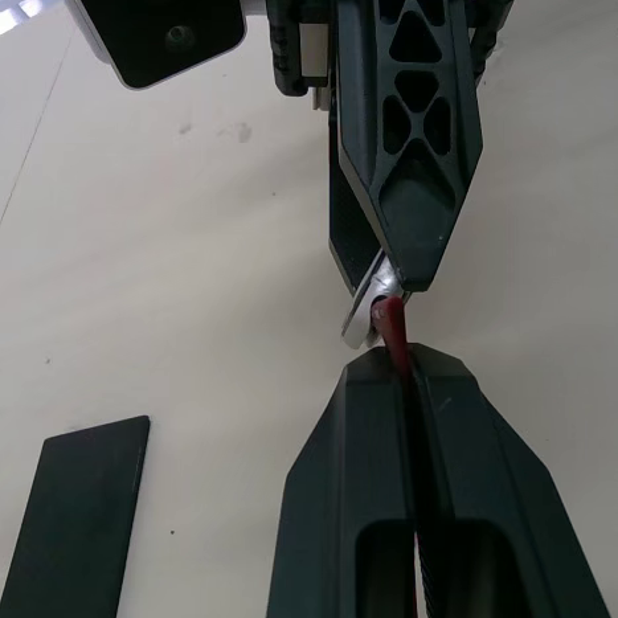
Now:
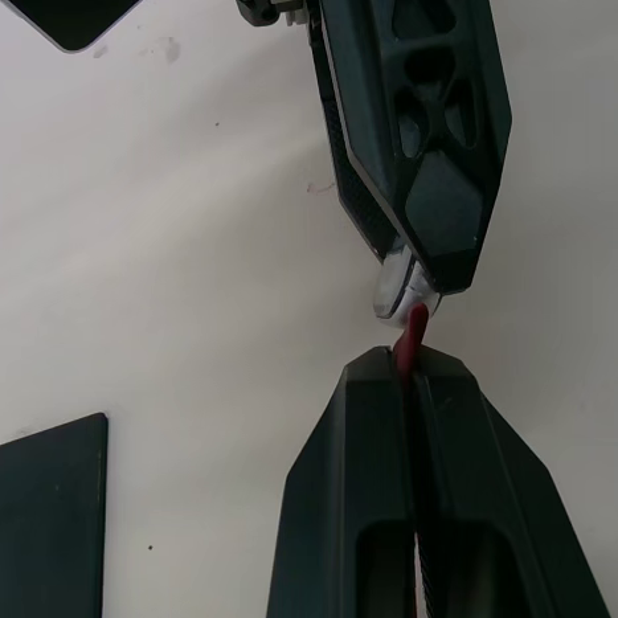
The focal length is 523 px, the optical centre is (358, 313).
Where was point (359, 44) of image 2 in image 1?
moved
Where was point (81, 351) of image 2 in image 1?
[134, 366]
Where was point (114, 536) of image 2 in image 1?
[142, 520]
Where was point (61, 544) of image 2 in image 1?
[96, 522]
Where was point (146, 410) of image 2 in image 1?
[183, 419]
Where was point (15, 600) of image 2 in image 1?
[49, 565]
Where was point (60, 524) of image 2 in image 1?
[97, 505]
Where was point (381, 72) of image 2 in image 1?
moved
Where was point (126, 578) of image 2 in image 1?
[147, 556]
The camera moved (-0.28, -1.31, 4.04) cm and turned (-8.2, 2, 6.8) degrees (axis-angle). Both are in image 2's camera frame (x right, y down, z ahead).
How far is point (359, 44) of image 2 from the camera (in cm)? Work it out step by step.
In image 1: it moved, so can't triangulate
Depth by eye ~ 7.8 cm
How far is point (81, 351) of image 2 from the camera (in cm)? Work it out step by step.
In image 1: (134, 366)
Lens distortion: small
Corrected for the turn = (134, 366) rotated by (8.2, -2, -6.8) degrees = (117, 319)
Parallax in x = 117 - 81 = 36 px
Pixels from centre = 117 - 358 = -241 px
Depth = (focal length * move right - pixels from centre * move ahead) / parallax = (523 * (-0.28) - (-241) * 4.04) / 36 = (-146.44 - (-973.64)) / 36 = 827.2 / 36 = 23.0 cm
